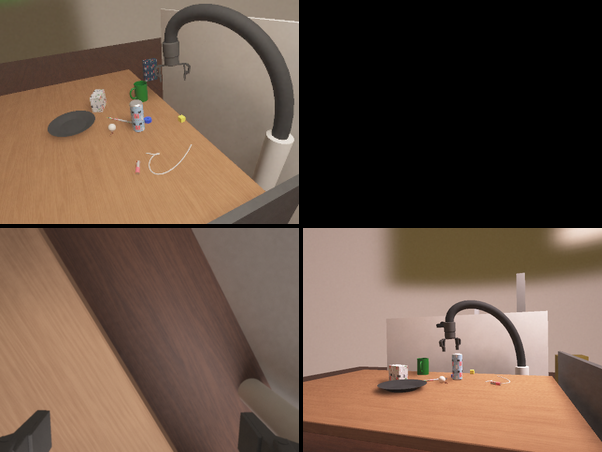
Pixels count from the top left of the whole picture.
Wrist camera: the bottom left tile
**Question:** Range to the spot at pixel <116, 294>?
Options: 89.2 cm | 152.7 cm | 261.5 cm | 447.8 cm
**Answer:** 89.2 cm

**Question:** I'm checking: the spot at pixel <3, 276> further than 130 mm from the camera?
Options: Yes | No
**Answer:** Yes

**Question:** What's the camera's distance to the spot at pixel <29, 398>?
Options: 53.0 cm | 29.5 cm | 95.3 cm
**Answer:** 29.5 cm

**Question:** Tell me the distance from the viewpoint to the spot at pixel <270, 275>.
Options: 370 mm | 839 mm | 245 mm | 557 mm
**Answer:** 557 mm

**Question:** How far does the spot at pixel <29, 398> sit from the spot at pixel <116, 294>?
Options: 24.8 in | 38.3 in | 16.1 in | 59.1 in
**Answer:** 24.8 in

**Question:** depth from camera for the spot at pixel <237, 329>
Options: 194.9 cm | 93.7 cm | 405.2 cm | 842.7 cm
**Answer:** 93.7 cm

